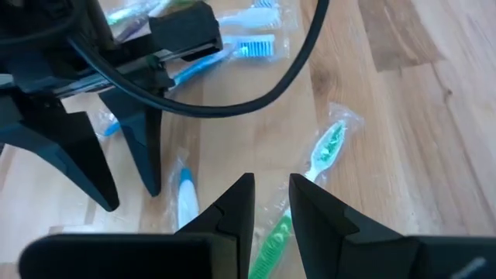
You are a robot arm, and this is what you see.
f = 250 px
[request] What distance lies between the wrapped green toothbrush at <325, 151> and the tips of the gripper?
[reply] About 2.3 inches.
